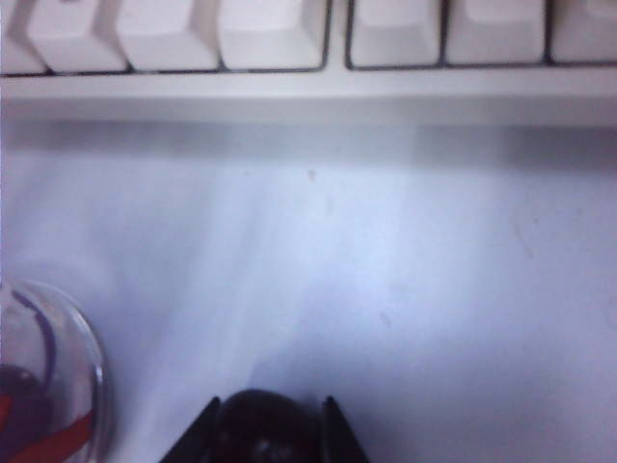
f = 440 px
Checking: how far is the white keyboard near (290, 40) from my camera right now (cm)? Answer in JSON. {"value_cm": 9.0}
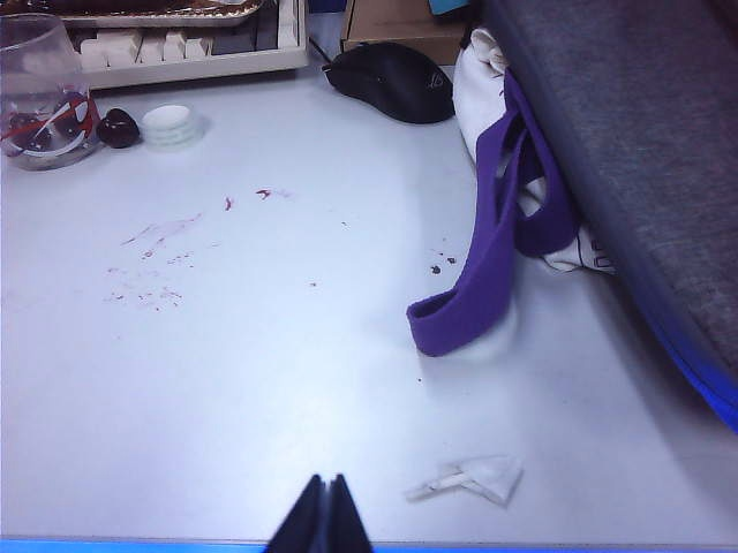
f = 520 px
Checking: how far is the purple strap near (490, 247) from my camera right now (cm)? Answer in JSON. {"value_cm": 23.5}
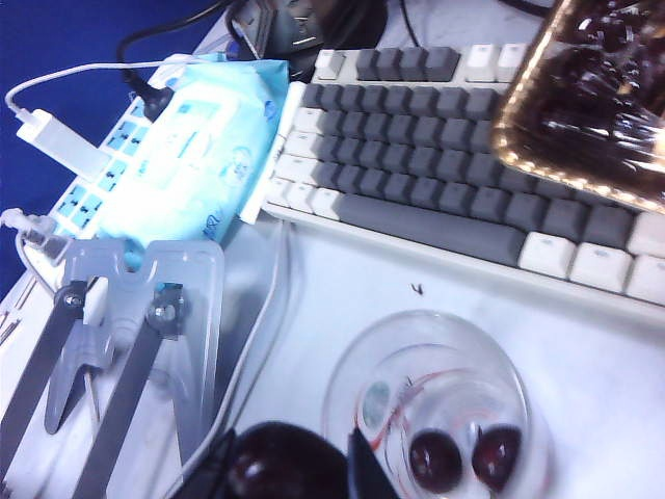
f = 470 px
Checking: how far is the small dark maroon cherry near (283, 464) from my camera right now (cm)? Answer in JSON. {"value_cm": 8.9}
